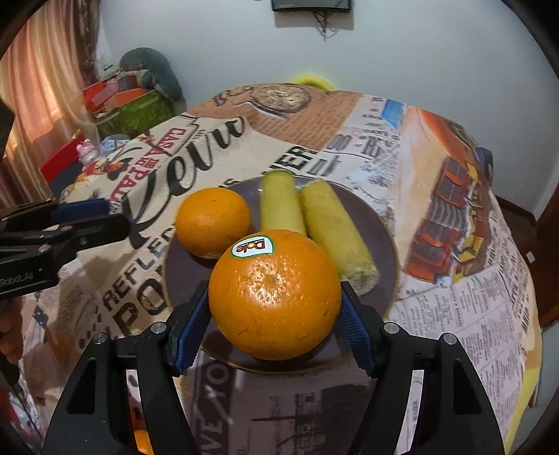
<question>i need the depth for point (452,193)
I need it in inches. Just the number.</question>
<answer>8.4</answer>
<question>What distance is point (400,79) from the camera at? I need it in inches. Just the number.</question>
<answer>30.2</answer>
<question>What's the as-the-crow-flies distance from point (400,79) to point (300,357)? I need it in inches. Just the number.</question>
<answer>49.7</answer>
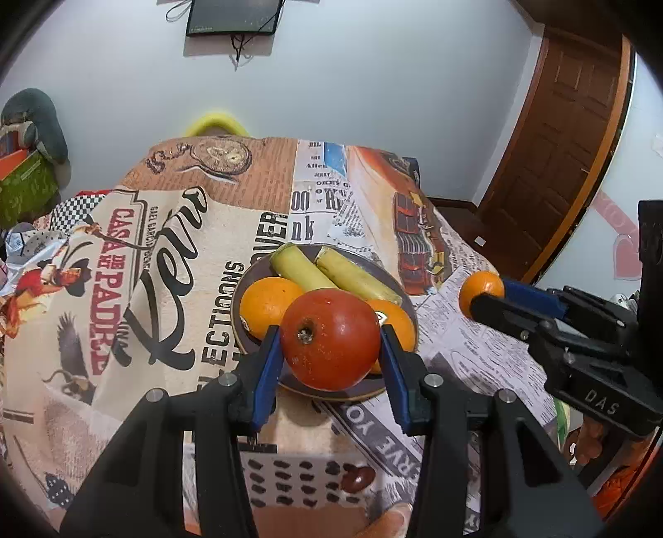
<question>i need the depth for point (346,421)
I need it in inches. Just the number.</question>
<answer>7.3</answer>
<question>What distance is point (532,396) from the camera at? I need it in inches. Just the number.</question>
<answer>8.6</answer>
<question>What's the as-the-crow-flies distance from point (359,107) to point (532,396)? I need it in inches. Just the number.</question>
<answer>55.1</answer>
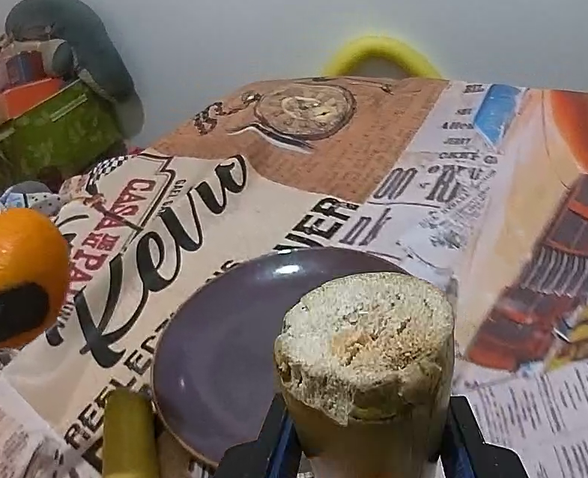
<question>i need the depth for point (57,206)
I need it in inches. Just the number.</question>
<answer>29.7</answer>
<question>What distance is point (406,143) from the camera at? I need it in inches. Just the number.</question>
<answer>20.2</answer>
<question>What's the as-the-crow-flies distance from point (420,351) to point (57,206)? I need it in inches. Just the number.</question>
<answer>32.1</answer>
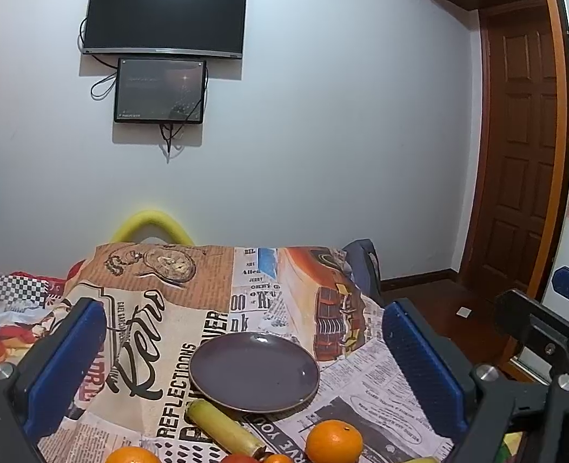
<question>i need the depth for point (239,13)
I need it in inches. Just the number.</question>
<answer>49.3</answer>
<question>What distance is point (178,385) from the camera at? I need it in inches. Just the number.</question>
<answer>16.4</answer>
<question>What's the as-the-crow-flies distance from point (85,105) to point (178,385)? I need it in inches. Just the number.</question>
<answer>51.4</answer>
